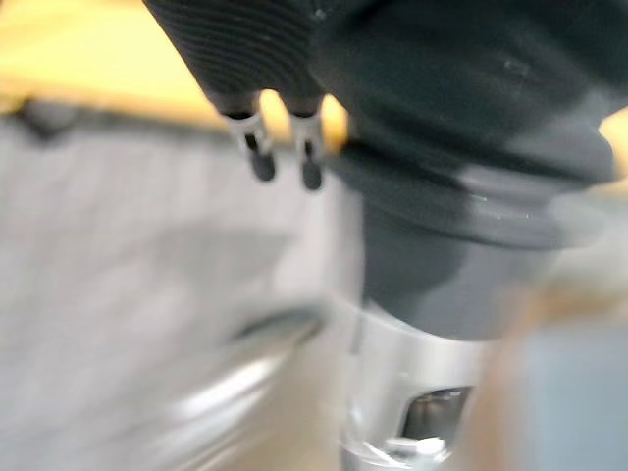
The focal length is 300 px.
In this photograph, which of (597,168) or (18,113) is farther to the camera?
(18,113)

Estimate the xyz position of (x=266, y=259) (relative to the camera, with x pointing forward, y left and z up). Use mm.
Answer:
(604, 116, -31)

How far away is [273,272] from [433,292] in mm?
522

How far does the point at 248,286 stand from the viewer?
0.59 m

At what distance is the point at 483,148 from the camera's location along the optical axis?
0.05 meters

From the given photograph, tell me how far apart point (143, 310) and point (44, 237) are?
0.710 ft

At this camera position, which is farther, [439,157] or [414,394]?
[414,394]

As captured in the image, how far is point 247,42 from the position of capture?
0.210 feet

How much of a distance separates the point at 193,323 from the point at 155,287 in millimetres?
96

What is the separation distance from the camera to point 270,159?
0.15 m

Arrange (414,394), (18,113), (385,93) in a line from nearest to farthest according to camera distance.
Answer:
(385,93) < (414,394) < (18,113)

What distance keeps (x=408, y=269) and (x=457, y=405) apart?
0.05 m

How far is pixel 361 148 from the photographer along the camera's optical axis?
6.6 centimetres

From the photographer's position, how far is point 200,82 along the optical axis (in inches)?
3.50

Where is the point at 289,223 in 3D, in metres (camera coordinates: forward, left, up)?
(0.631, 0.071, 0.045)

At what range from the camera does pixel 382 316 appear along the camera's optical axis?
105 mm

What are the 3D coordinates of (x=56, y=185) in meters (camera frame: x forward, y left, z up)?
(0.547, 0.494, 0.108)

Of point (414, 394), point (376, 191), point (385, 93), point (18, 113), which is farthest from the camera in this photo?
point (18, 113)

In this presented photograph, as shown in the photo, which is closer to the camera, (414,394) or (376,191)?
(376,191)

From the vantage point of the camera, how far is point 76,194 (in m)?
0.55

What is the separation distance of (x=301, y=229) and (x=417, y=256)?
21.36 inches

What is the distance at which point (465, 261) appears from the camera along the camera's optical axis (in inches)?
3.66

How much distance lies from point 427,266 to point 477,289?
0.054 ft
